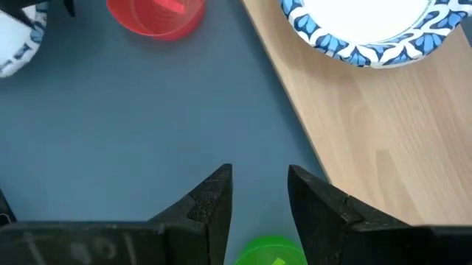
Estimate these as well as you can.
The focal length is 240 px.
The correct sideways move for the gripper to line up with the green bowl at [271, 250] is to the right.
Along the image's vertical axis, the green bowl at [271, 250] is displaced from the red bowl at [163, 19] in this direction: down.
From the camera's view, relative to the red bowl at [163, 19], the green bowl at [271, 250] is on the right.
